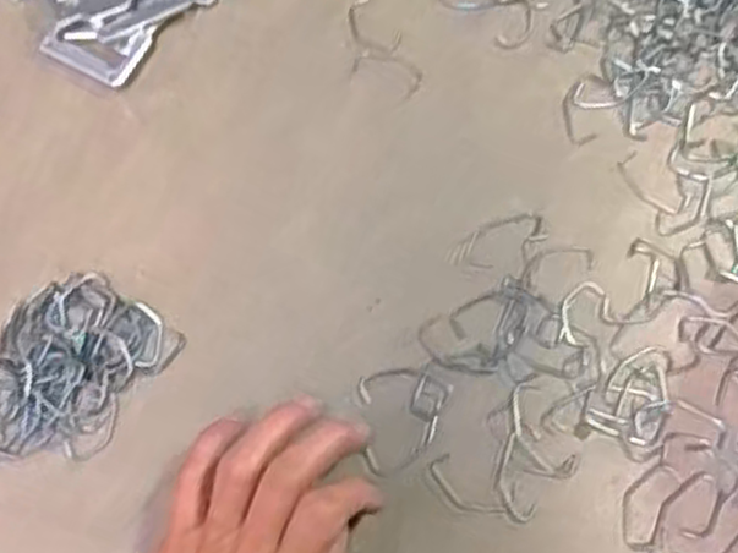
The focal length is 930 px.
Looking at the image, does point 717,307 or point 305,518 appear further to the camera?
point 717,307

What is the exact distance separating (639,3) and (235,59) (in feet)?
0.699

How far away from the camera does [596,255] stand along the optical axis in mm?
438

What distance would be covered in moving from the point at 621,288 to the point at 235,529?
0.667 ft

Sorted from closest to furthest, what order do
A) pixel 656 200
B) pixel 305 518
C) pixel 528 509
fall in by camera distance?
pixel 305 518 < pixel 528 509 < pixel 656 200

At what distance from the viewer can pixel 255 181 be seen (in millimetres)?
464

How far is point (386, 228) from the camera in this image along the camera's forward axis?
450mm

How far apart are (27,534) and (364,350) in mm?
165

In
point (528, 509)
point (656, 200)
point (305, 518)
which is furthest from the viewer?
point (656, 200)

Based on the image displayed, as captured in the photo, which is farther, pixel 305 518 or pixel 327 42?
pixel 327 42

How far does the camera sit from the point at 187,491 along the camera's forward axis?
0.384 m

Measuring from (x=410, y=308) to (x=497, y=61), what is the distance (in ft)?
0.461

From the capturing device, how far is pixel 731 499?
0.398m

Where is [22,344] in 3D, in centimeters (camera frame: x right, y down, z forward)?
(-15.7, 3.1, 44.0)

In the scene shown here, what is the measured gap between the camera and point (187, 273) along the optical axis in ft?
1.480

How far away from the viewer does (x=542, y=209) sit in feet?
1.467

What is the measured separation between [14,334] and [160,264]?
7.2 centimetres

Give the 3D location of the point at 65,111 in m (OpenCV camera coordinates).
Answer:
(-0.154, -0.084, 0.486)

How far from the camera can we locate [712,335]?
421mm

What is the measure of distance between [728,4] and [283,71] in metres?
0.235

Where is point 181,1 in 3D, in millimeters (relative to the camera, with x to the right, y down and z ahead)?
(-98, -144, 495)

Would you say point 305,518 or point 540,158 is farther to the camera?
point 540,158

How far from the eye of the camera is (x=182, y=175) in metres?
0.472
